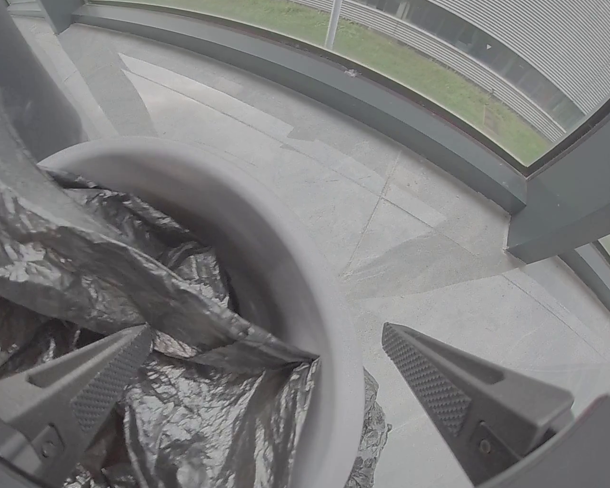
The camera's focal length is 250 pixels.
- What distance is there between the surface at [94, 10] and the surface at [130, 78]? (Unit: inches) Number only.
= 19.1
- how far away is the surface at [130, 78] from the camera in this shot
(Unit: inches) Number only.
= 14.4
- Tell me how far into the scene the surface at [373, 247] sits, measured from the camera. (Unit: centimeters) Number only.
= 34.7
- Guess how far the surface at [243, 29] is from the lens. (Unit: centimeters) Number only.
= 38.7
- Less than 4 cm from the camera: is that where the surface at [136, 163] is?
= No.
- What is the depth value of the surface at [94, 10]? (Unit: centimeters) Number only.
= 38.1
